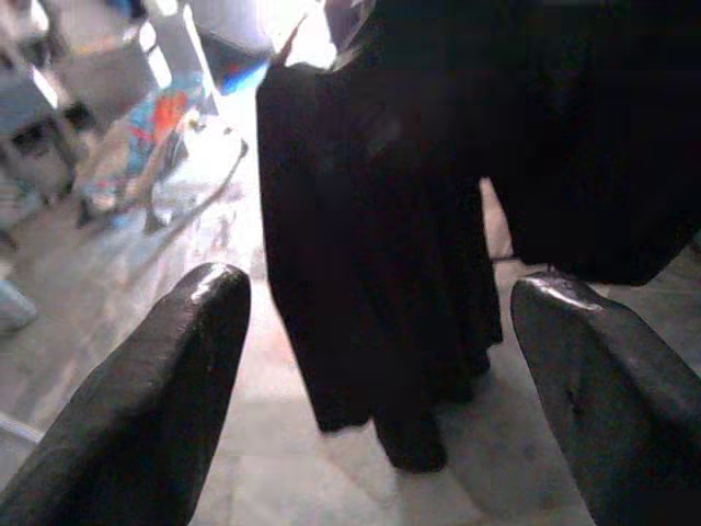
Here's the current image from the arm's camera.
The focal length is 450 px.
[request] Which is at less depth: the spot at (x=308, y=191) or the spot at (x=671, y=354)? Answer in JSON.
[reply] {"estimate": "spot at (x=671, y=354)"}
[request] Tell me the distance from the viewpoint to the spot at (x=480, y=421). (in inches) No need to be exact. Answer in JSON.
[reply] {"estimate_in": 32}
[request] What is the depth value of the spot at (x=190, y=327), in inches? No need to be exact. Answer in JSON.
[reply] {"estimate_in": 3}
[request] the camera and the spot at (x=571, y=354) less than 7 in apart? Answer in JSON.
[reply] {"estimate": true}
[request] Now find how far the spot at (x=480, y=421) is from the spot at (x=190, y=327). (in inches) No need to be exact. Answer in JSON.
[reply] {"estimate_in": 33}
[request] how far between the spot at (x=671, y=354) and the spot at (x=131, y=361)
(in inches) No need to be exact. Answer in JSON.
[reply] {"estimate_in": 3}
